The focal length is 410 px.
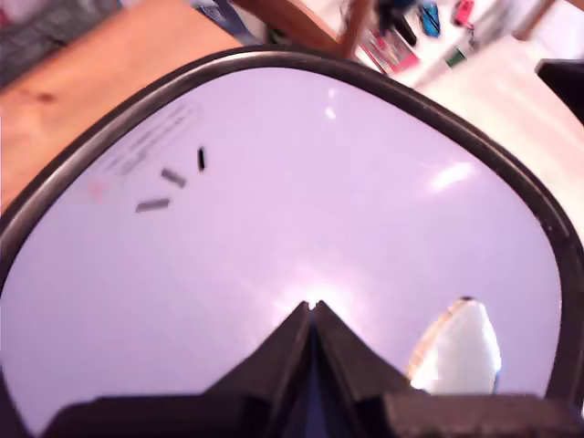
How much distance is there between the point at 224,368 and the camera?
0.15 m

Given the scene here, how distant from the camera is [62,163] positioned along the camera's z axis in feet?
0.57

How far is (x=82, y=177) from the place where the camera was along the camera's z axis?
0.579 ft

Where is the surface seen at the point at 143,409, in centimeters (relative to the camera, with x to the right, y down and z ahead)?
(-2.0, 2.6, 5.6)

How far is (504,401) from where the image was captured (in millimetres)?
55

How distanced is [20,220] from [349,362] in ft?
0.47

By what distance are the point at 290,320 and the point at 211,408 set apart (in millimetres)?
60

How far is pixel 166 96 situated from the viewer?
0.655ft

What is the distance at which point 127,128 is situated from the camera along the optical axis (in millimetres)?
190

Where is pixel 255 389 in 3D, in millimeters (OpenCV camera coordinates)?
(-8, 34, 81)

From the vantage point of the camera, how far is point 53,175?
172mm

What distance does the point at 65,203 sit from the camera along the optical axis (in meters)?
0.17

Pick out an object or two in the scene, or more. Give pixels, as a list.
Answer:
- table [82,83]
